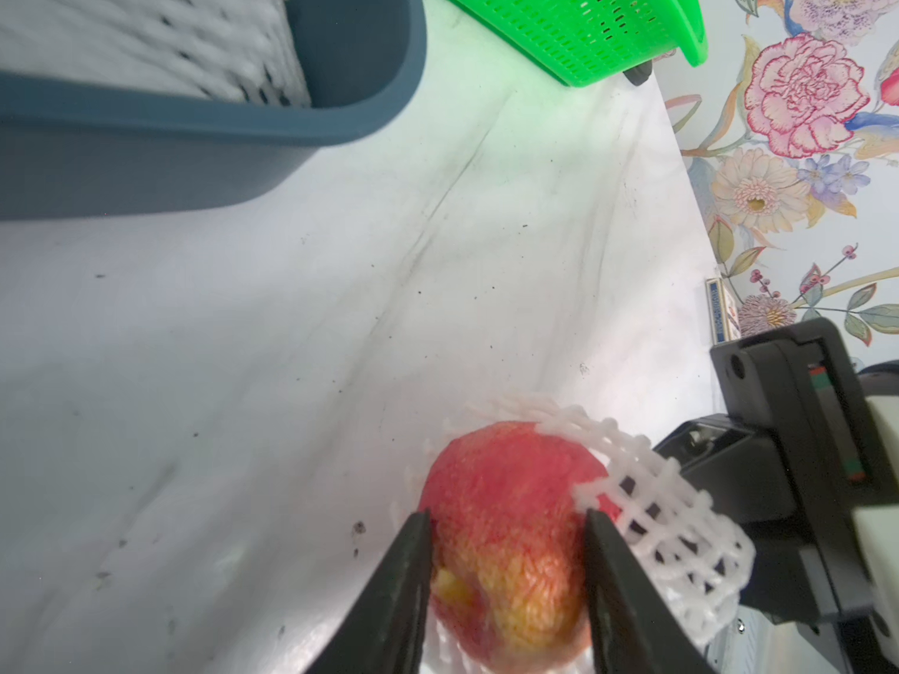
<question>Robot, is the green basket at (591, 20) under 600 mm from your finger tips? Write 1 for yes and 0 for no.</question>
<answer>1</answer>
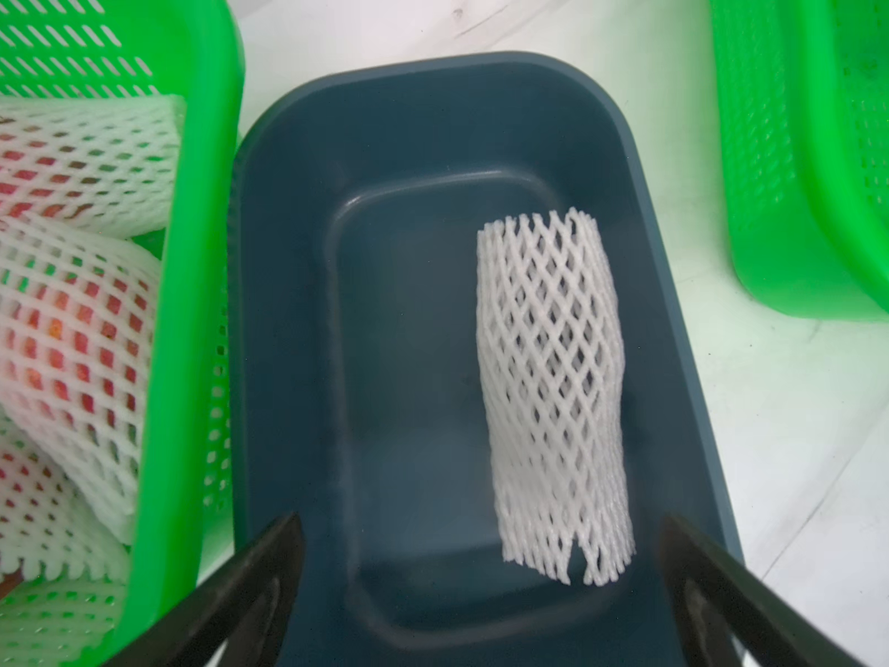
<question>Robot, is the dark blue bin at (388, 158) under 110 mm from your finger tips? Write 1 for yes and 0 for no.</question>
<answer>0</answer>
